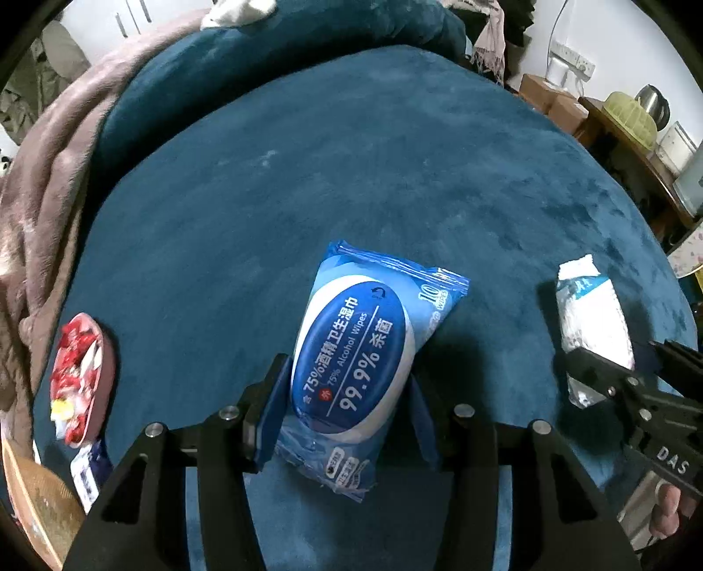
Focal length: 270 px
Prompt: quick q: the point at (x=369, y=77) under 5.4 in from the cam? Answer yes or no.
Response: No.

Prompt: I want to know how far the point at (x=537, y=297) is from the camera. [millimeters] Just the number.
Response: 160

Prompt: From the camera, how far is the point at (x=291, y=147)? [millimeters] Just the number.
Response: 263

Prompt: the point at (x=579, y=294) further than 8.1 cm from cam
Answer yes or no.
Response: Yes.

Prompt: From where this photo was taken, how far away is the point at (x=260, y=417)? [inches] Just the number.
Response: 2.9

